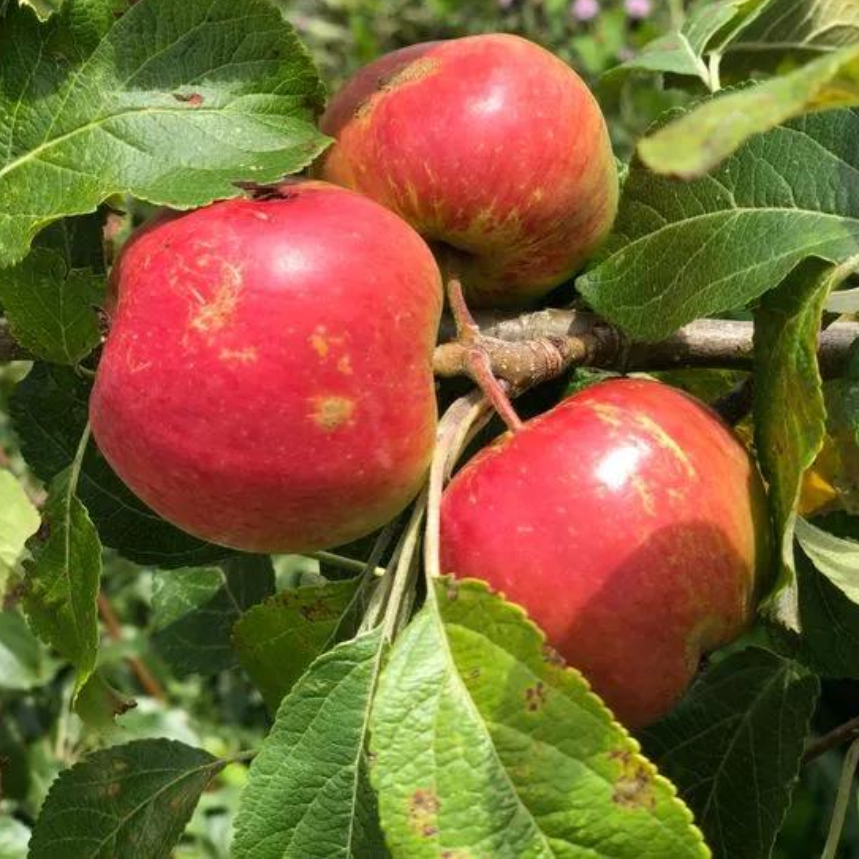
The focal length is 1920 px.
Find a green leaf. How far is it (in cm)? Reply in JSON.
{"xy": [130, 98], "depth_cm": 39.8}
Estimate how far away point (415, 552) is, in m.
0.39
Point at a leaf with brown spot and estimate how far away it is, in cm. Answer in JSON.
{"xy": [291, 633], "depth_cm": 40.9}
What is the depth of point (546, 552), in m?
0.37
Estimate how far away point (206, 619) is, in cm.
54.8
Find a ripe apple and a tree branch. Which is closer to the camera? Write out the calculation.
Ripe apple: pixel (271, 369), depth ≈ 36.3 cm
Tree branch: pixel (543, 347), depth ≈ 40.4 cm
Compare the depths: 36.3 < 40.4
Closer to the camera: ripe apple
